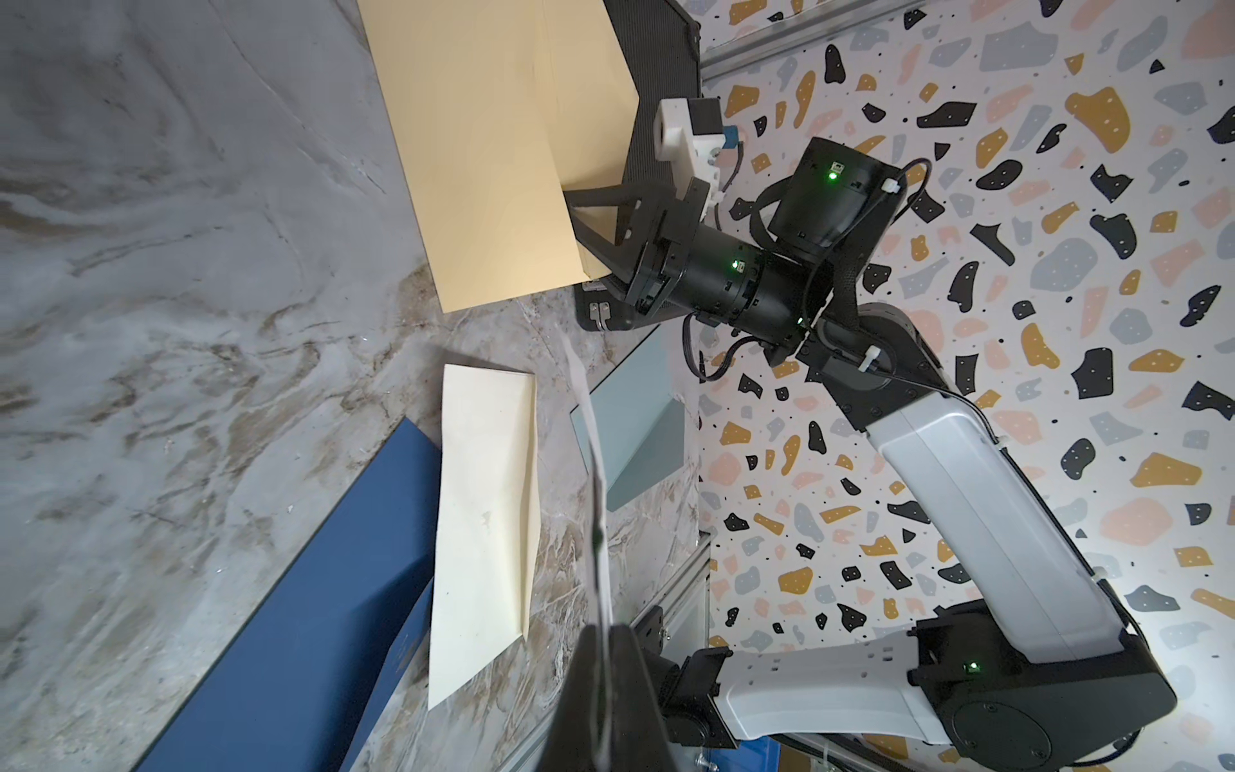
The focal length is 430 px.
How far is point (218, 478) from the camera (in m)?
0.21
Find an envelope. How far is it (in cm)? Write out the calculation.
Pixel: (508, 87)
Edges: (401, 159), (637, 96)
Apparent span = sqrt((637 - 401)**2 + (159 - 96)**2) = 244 px
Real span ~ 16.3 cm
Distance from the camera = focal length * real span / apparent span = 430 * 16.3 / 244 = 28.7 cm
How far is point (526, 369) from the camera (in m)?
0.37
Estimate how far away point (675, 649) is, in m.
0.68
